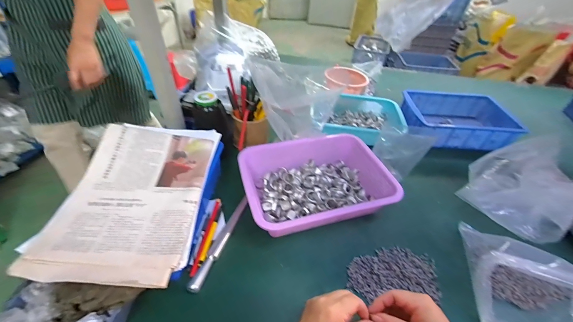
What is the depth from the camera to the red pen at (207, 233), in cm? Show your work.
Edge pixels: (220, 199), (192, 277)
True span across the line of sight ≈ 15.8 cm
Span in pixels = √((220 − 192)² + (277 − 199)²) = 83 px
Focal length ≈ 250 px
Depth = focal length × true span ÷ span in pixels = 250 × 15.8 ÷ 83 = 47.6 cm
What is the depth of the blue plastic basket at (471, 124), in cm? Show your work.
Edge pixels: (406, 121), (527, 130)
True span across the line of sight ≈ 35.3 cm
Span in pixels = √((527 − 406)² + (130 − 121)²) = 121 px
Depth = focal length × true span ÷ span in pixels = 250 × 35.3 ÷ 121 = 72.9 cm
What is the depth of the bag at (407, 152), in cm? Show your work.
Edge pixels: (434, 137), (397, 180)
True span across the line of sight ≈ 13.5 cm
Span in pixels = √((434 − 397)² + (180 − 137)²) = 57 px
Depth = focal length × true span ÷ span in pixels = 250 × 13.5 ÷ 57 = 59.2 cm
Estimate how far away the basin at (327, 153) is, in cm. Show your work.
Edge pixels: (248, 206), (388, 170)
True span across the line of sight ≈ 31.4 cm
Span in pixels = √((388 − 248)² + (206 − 170)²) = 145 px
Depth = focal length × true span ÷ span in pixels = 250 × 31.4 ÷ 145 = 54.1 cm
